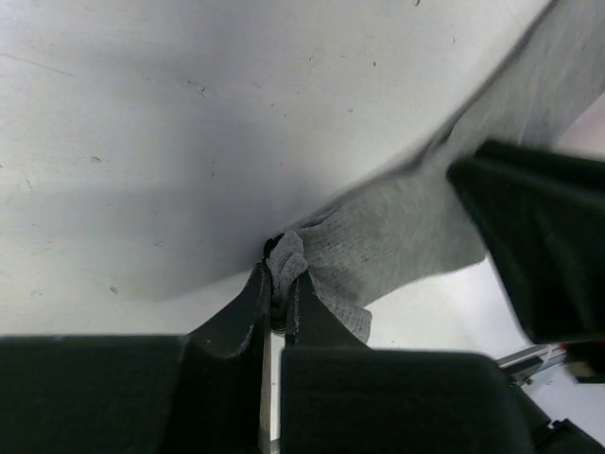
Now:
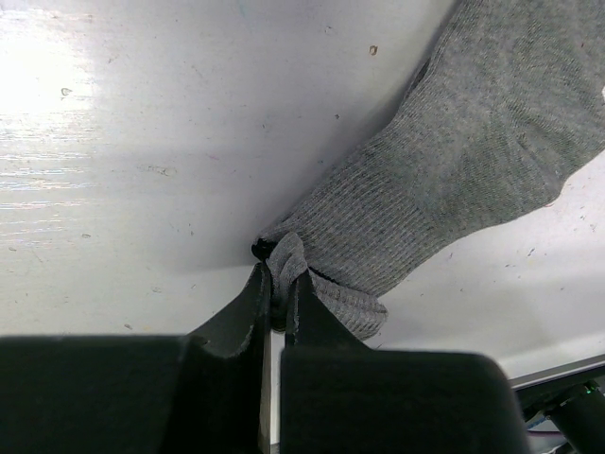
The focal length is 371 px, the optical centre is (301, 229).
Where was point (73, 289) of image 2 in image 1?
[60, 232]
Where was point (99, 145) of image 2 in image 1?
[142, 42]
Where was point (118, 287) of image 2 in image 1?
[116, 233]
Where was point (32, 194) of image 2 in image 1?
[45, 90]
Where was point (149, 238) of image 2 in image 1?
[166, 174]
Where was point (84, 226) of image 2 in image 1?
[97, 146]
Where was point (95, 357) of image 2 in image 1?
on the gripper
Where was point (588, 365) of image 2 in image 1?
[507, 361]
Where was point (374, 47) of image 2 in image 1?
[418, 0]
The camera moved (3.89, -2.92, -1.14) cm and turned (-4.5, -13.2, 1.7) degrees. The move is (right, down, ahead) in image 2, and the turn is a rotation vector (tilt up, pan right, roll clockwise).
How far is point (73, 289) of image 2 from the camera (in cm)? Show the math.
Match in image 1: (60, 232)
Lens distortion: small
Without the rotation = (60, 232) rotated by (4.5, 13.2, -1.7) degrees = (167, 209)
Disparity in x = 167 - 73 = 94 px
Pixels from centre = 167 - 301 = -134 px
Depth = (focal length * move right - pixels from centre * move ahead) / disparity = (371 * 3.89 - (-134) * (-1.14)) / 94 = (1443.19 - 152.76) / 94 = 1290.43 / 94 = 13.7 cm
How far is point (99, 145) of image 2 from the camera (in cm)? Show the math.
Match in image 1: (142, 42)
Lens distortion: small
Without the rotation = (142, 42) rotated by (4.5, 13.2, -1.7) degrees = (226, 22)
Disparity in x = 226 - 99 = 127 px
Pixels from centre = 226 - 301 = -75 px
Depth = (focal length * move right - pixels from centre * move ahead) / disparity = (371 * 3.89 - (-75) * (-1.14)) / 127 = (1443.19 - 85.5) / 127 = 1357.69 / 127 = 10.7 cm
